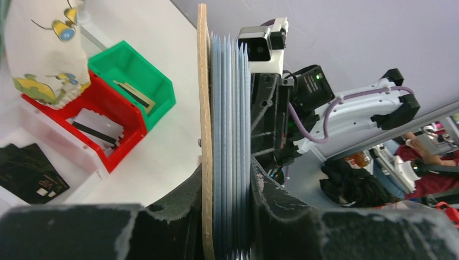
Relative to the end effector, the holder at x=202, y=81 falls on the left.
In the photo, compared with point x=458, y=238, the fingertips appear higher.
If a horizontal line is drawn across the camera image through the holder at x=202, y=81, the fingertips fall below it.
